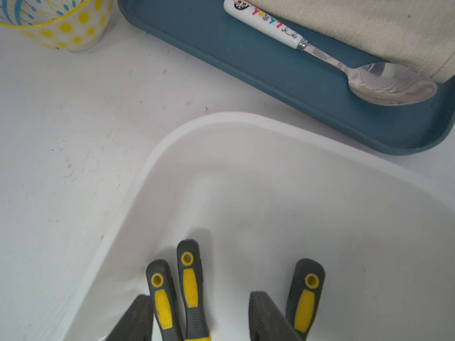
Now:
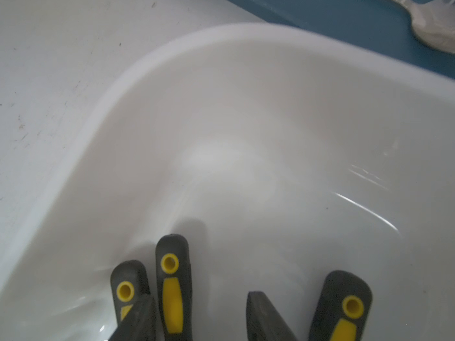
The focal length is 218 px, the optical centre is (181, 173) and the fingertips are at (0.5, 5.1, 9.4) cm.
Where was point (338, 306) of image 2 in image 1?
[302, 281]
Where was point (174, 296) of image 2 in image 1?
[191, 281]
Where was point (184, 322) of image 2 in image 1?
[199, 299]
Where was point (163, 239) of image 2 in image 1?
[181, 243]
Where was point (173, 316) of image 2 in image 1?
[190, 295]
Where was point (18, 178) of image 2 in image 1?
[68, 205]
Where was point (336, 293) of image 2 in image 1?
[302, 273]
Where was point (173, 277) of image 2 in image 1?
[189, 268]
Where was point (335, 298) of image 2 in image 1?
[301, 276]
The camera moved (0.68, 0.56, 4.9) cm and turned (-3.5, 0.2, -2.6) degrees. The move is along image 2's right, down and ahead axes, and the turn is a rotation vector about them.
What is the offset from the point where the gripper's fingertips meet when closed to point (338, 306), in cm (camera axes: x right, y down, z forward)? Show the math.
In image 1: (302, 281)
Lens distortion: small
With the camera's turn undone = (302, 281) rotated by (3.5, -0.2, 2.6) degrees = (293, 270)
Shift in x = 293 − 338 = -45 px
Pixels from centre = 293 − 181 = 112 px
Depth = (focal length × move right − pixels from centre × move ahead) ÷ shift = (218 × 0.68 − 112 × 4.9) ÷ (-45) = (148.24 − 548.8) ÷ (-45) = -400.56 ÷ (-45) = 8.9 cm
Right of the camera ≈ 6.4 cm
Down from the camera ≈ 5.1 cm
Offset = (right, down, depth) − fingertips = (6.4, 5.1, 8.9) − (0.5, 5.1, 9.4) = (5.9, 0.0, -0.5) cm
Between the fingers? no
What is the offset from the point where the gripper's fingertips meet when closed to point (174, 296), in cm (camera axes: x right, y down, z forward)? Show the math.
In image 1: (191, 281)
Lens distortion: small
With the camera's turn undone = (191, 281) rotated by (3.5, -0.2, 2.6) degrees = (185, 265)
Shift in y = 265 − 296 = -31 px
Pixels from centre = 265 − 173 = 92 px
Depth = (focal length × move down − pixels from centre × move ahead) ÷ shift = (218 × 0.56 − 92 × 4.9) ÷ (-31) = (122.08 − 450.8) ÷ (-31) = -328.72 ÷ (-31) = 10.6 cm
Right of the camera ≈ -0.3 cm
Down from the camera ≈ 5.5 cm
Offset = (right, down, depth) − fingertips = (-0.3, 5.5, 10.6) − (0.5, 5.1, 9.4) = (-0.8, 0.4, 1.2) cm
Between the fingers? maybe
